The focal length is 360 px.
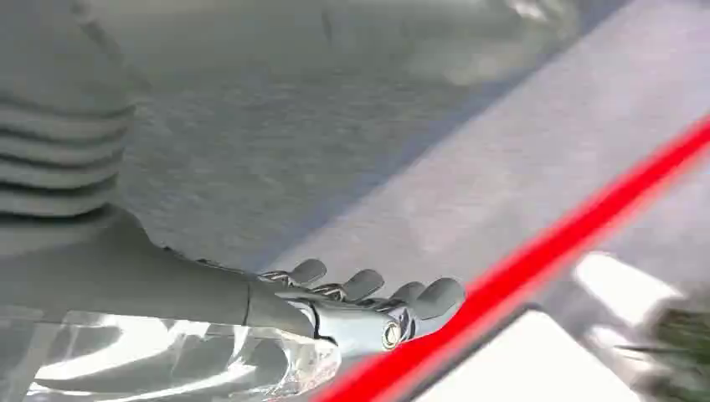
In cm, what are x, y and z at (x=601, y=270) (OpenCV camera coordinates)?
(148.3, 40.7, 216.6)

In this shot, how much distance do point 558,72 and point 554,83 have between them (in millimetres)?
41

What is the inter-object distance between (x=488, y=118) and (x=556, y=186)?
658 mm

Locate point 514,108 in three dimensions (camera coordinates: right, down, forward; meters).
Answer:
(0.609, -0.365, 1.385)

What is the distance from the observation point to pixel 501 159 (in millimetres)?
1478

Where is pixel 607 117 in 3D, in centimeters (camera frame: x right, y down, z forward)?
(117.3, -40.0, 167.2)

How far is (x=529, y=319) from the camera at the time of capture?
2081mm

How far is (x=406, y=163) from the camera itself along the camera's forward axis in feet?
4.193

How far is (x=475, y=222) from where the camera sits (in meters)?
1.583

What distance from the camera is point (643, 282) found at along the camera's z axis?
2.042 m

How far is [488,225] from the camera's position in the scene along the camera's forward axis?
5.355 feet

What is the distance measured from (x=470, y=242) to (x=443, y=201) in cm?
31.1

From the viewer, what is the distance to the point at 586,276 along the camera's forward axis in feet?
7.269

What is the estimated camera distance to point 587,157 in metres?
1.751

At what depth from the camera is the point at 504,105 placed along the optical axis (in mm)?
1353

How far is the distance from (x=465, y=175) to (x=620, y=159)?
1079 millimetres

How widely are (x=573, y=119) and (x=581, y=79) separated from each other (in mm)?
170

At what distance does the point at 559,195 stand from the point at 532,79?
69.9cm
